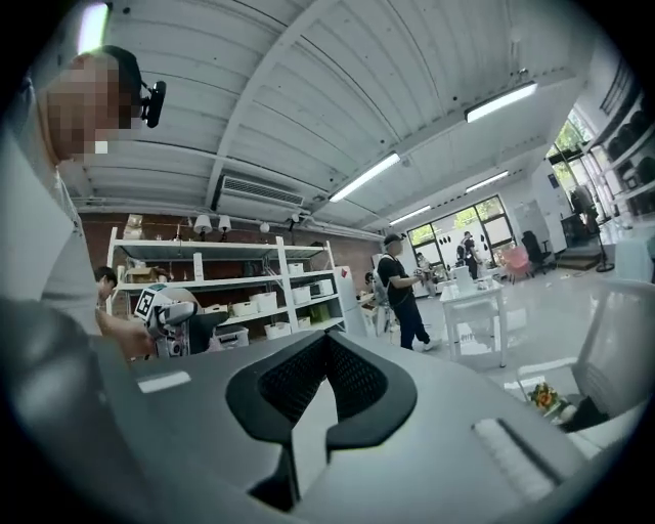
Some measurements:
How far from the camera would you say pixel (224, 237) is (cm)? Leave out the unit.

168.5

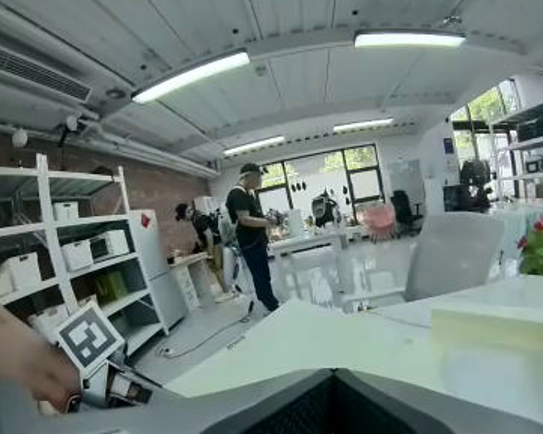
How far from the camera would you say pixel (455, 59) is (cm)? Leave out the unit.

231.2

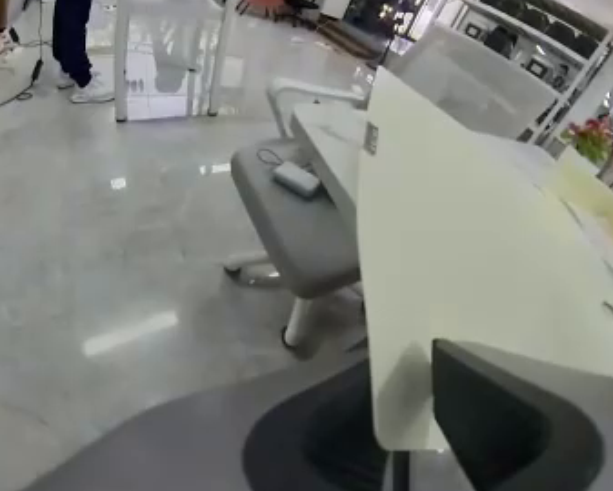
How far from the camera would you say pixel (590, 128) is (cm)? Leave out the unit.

30.6

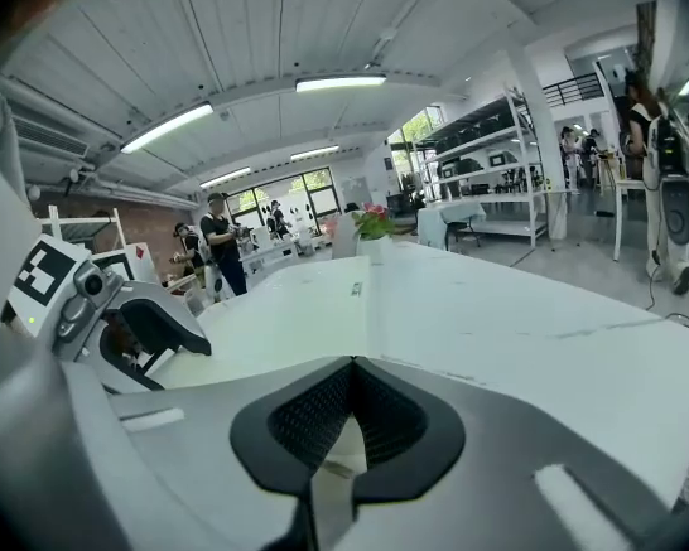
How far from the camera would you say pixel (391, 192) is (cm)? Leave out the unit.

520.1

